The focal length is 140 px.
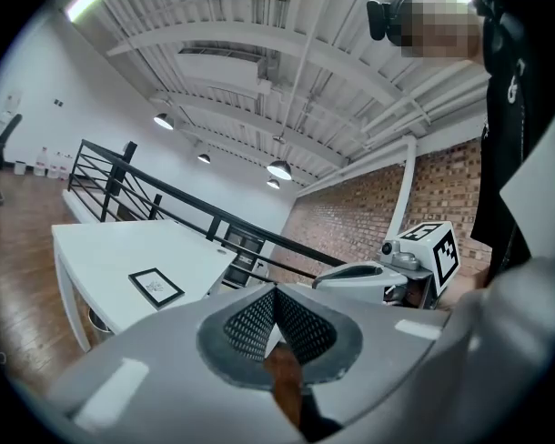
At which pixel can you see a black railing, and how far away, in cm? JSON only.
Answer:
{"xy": [166, 201], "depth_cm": 337.9}

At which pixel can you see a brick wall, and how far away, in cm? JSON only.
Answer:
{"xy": [367, 205], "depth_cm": 166.3}

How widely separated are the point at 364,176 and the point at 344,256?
133.2 cm

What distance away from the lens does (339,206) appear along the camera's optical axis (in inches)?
92.00

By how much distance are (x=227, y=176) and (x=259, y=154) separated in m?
1.269

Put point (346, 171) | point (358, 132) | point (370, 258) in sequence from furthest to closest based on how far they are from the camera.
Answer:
point (346, 171)
point (358, 132)
point (370, 258)

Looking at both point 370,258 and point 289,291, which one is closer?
point 289,291

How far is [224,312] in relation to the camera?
0.064 metres

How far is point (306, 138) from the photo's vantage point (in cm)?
276.0

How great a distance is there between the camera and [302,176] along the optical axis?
13.693 ft

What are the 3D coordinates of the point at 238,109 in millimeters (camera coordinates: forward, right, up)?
(2556, -885, 2597)

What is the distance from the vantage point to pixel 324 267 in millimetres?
1968

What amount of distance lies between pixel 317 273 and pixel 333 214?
109.8 cm

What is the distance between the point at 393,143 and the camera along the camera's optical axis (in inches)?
52.29

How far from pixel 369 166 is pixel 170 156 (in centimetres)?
525.9

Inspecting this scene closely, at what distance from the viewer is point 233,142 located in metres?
3.784

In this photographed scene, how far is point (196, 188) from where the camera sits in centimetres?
414.9

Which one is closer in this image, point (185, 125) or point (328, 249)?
point (328, 249)

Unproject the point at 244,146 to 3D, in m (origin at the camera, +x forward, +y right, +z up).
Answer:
(3.832, -1.021, 2.348)
